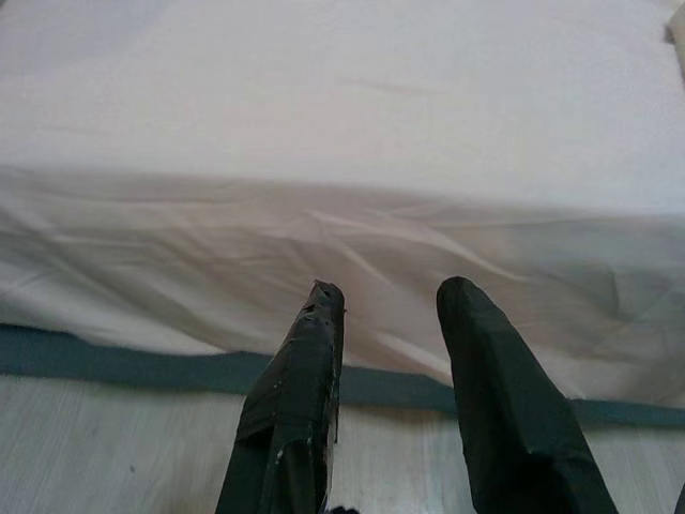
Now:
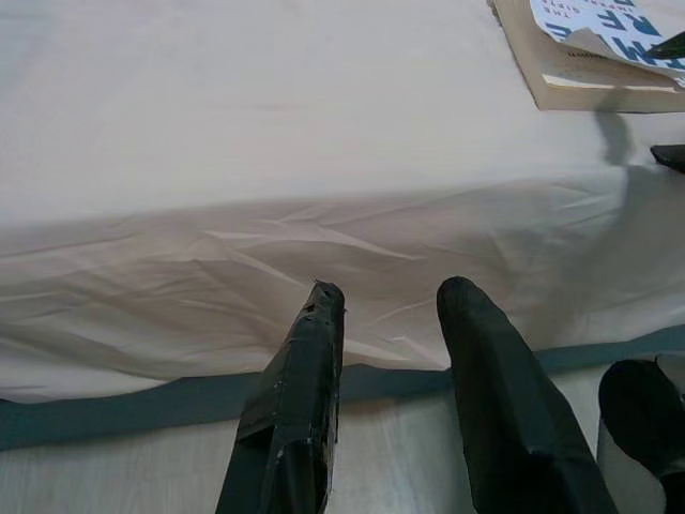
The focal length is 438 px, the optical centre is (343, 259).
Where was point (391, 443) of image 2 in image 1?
[429, 459]
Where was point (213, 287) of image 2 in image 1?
[299, 269]
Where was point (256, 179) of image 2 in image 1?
[367, 164]
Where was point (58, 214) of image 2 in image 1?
[163, 166]
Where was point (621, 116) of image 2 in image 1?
out of view
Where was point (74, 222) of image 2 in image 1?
[177, 177]
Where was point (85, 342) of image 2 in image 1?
[161, 298]
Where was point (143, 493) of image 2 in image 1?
[179, 450]
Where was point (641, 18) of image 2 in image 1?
out of view
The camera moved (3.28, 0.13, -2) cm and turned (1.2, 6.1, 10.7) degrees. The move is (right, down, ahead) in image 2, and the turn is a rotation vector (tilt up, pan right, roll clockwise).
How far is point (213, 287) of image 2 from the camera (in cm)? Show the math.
Match in image 1: (299, 269)
Lens distortion: small
Without the rotation = (299, 269) rotated by (-1.2, -6.1, -10.7) degrees = (255, 291)
Shift in x = 255 - 213 = 42 px
Pixels from centre = 255 - 343 = -88 px
Depth = (focal length * move right - pixels from centre * move ahead) / shift = (438 * 3.28 - (-88) * (-2)) / 42 = (1436.64 - 176) / 42 = 1260.64 / 42 = 30.0 cm
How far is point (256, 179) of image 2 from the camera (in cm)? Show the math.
Match in image 1: (367, 164)
Lens distortion: small
Without the rotation = (367, 164) rotated by (-1.2, -6.1, -10.7) degrees = (303, 175)
Shift in x = 303 - 256 = 47 px
Pixels from centre = 303 - 343 = -40 px
Depth = (focal length * move right - pixels from centre * move ahead) / shift = (438 * 3.28 - (-40) * (-2)) / 47 = (1436.64 - 80) / 47 = 1356.64 / 47 = 28.9 cm
